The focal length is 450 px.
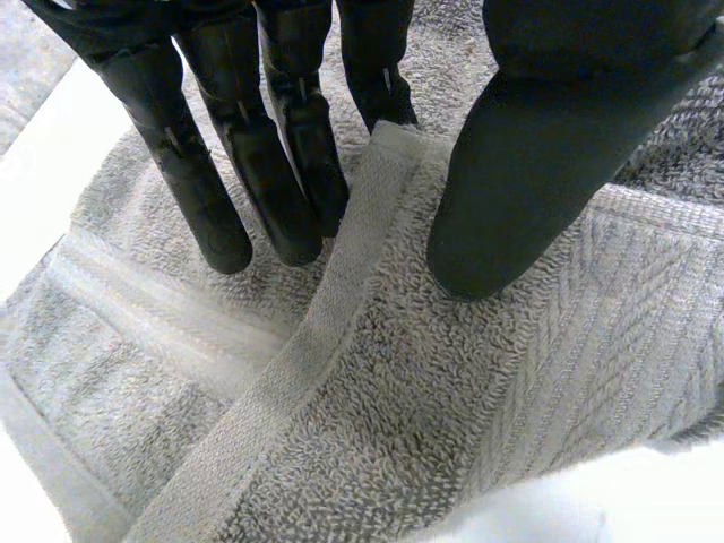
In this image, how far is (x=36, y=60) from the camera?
0.54m

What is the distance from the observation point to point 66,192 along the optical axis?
39.6cm

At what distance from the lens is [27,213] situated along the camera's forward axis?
0.41 meters

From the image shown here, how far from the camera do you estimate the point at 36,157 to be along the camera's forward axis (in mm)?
466

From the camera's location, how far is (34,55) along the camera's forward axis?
53.2cm

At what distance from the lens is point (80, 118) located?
46.6 cm

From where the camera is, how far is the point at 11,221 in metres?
0.41

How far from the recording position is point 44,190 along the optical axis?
0.42 meters

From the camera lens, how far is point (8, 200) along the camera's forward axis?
44.2cm
